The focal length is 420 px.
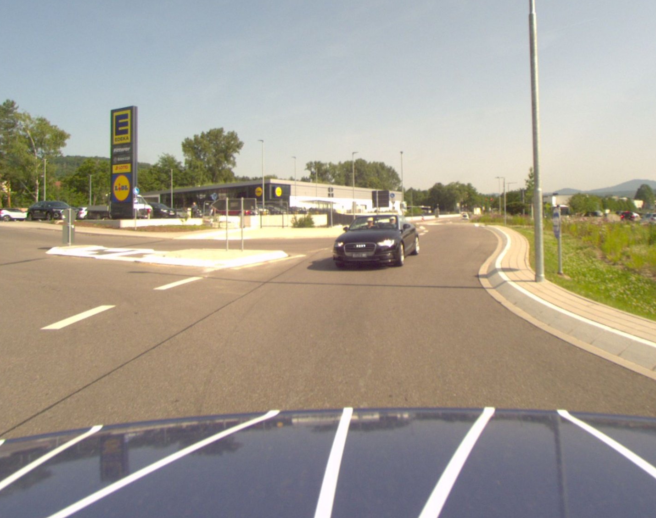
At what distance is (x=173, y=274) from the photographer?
11.8 m

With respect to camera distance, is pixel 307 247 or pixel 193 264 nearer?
pixel 193 264

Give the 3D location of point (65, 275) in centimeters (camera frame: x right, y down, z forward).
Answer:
(-705, 38, 1187)

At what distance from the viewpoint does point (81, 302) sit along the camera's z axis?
8.53m

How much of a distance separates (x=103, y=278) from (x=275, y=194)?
69.6 metres

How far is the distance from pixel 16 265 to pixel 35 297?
639 centimetres

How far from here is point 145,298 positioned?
879 cm

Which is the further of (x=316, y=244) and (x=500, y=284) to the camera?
(x=316, y=244)

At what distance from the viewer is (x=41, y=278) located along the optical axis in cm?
1152

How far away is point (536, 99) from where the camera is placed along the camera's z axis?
6.45 meters

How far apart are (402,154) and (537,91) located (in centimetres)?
2883

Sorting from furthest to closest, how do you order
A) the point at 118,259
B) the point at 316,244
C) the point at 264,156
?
the point at 264,156, the point at 316,244, the point at 118,259

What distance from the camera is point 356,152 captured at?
144 ft

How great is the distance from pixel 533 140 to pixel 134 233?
24319 mm

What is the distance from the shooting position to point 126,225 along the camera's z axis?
28113mm

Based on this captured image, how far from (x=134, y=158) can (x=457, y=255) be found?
24.5 m

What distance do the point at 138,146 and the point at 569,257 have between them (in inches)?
1086

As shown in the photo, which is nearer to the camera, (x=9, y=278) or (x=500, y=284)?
(x=500, y=284)

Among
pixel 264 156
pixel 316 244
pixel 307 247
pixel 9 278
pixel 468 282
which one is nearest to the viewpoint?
pixel 468 282

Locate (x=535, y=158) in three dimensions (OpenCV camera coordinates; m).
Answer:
(3.45, -1.66, 6.56)

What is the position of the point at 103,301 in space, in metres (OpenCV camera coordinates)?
(-4.33, 0.76, 8.58)

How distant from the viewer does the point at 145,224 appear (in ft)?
96.0

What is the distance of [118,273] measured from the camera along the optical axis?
1215 centimetres
